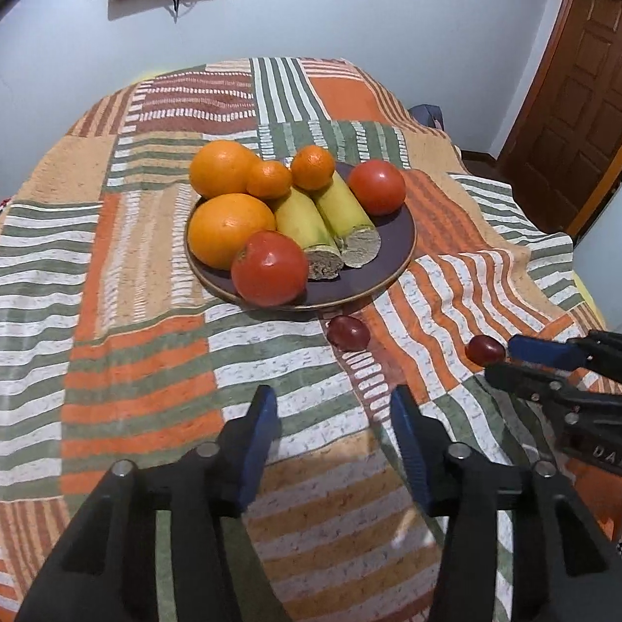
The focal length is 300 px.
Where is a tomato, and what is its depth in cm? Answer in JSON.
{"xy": [270, 270], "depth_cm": 16.0}
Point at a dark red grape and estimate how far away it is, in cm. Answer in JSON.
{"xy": [346, 333], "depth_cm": 18.3}
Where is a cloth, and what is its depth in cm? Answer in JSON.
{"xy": [87, 350], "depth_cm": 16.0}
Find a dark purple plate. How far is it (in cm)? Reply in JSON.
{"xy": [368, 280], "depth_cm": 21.2}
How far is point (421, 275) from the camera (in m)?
0.217
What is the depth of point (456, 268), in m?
0.220
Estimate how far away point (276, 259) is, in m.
0.162
